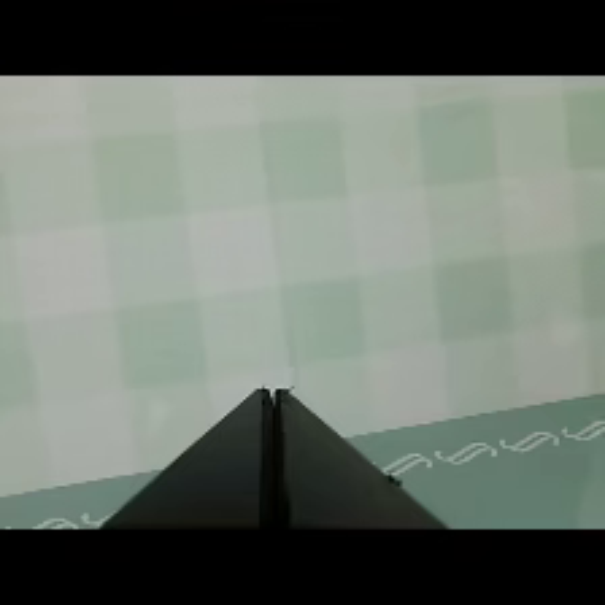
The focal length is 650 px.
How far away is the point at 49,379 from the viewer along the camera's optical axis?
0.989 feet

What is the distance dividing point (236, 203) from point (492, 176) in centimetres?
13.1

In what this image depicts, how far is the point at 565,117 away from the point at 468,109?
0.053 meters

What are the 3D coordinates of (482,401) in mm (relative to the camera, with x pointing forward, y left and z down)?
(334, -103, 45)

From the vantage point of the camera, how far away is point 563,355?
340mm

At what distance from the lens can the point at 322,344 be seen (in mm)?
321

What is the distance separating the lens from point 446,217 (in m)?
0.327

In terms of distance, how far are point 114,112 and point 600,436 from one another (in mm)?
297

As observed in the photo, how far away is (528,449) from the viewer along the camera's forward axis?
0.339 m

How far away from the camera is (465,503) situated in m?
0.334

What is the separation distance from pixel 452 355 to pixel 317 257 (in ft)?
0.282

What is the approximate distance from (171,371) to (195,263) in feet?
0.173

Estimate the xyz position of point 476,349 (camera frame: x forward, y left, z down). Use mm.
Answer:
(333, -100, 19)

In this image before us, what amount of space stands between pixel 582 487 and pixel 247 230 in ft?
0.728

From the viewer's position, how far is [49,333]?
30.1cm

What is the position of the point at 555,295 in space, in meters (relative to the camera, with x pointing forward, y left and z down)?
(0.338, -0.142, -0.009)

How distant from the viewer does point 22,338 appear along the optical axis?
299 millimetres

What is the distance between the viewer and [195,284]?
1.016ft
